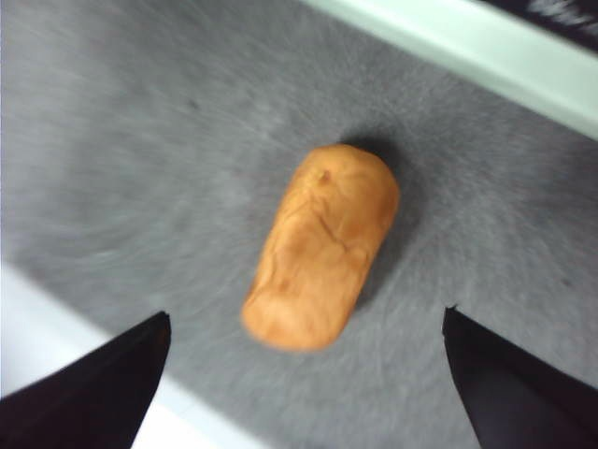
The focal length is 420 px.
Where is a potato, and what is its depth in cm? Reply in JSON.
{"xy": [339, 205], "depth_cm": 16.5}
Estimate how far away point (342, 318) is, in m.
0.17
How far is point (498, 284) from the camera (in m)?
0.19
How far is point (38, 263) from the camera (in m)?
0.26
